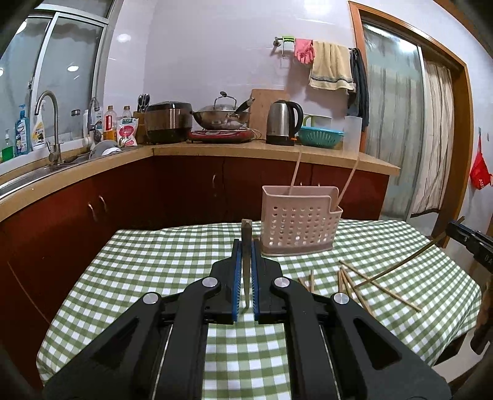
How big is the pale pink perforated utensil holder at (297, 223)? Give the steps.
Real size ≈ 15.7 cm
Edge pixels: (301, 254), (302, 186)
Size in pixels = √((302 − 301)² + (254 − 186)²) = 68 px
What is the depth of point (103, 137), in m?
0.87
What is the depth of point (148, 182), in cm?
82.3
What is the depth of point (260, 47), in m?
1.02
